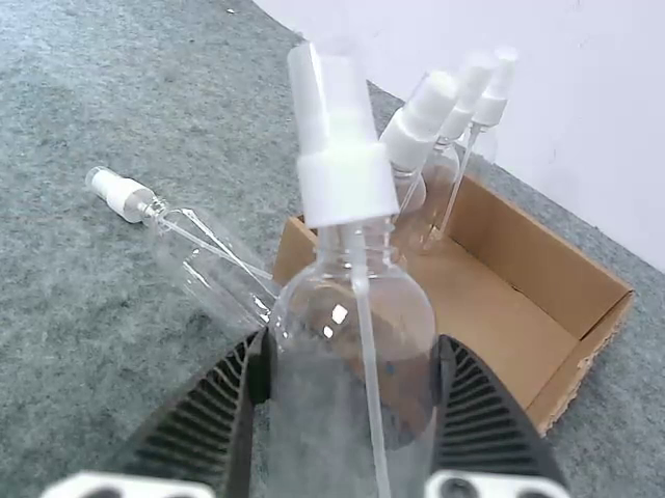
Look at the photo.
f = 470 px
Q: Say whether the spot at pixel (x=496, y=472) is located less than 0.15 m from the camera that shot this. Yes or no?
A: Yes
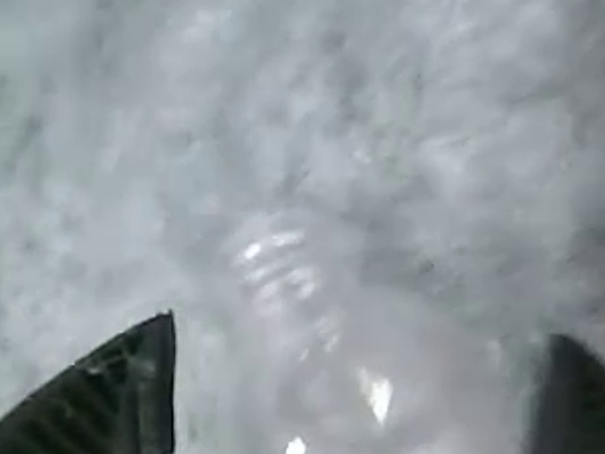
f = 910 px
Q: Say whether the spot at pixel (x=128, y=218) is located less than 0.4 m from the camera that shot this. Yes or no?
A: Yes
